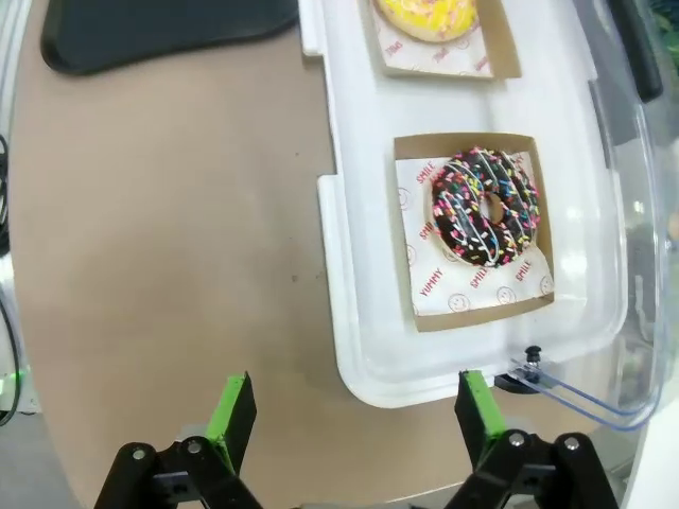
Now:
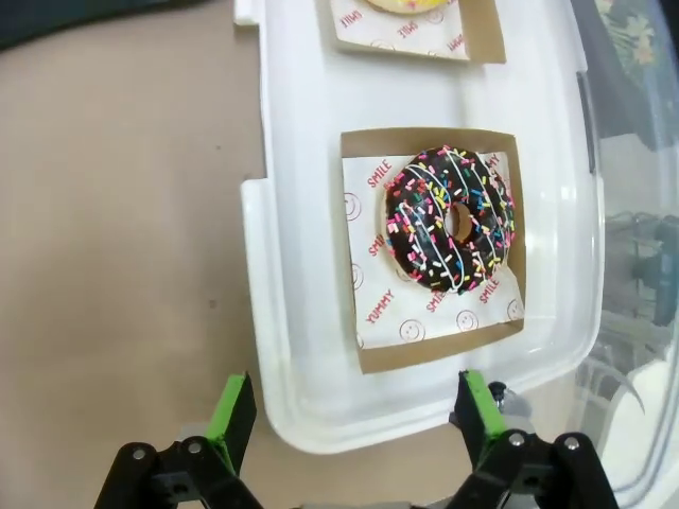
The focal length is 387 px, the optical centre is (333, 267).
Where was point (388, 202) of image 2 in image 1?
[433, 192]
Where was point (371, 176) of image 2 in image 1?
[419, 174]
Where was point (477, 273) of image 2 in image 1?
[509, 248]
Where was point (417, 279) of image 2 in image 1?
[460, 254]
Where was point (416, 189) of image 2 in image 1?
[455, 180]
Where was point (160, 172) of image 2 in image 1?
[248, 174]
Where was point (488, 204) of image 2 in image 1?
[514, 191]
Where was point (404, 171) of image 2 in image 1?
[445, 167]
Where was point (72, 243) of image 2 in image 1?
[171, 232]
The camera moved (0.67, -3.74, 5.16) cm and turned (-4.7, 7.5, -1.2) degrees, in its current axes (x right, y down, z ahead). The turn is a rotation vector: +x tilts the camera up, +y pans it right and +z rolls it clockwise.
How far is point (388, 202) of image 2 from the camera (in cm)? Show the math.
Same point in image 1: (433, 192)
Lens distortion: small
Without the rotation = (433, 192) rotated by (4.7, -7.5, 1.2) degrees = (384, 162)
Disparity in y = 162 − 202 = -40 px
Pixels from centre = 162 − 267 = -105 px
Depth = (focal length × move down − pixels from centre × move ahead) ÷ disparity = (387 × (-3.74) − (-105) × 5.16) ÷ (-40) = (-1447.38 − (-541.8)) ÷ (-40) = -905.58 ÷ (-40) = 22.6 cm
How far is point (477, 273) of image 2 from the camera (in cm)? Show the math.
Same point in image 1: (509, 248)
Lens distortion: too large to triangulate
Depth ≈ 22.6 cm
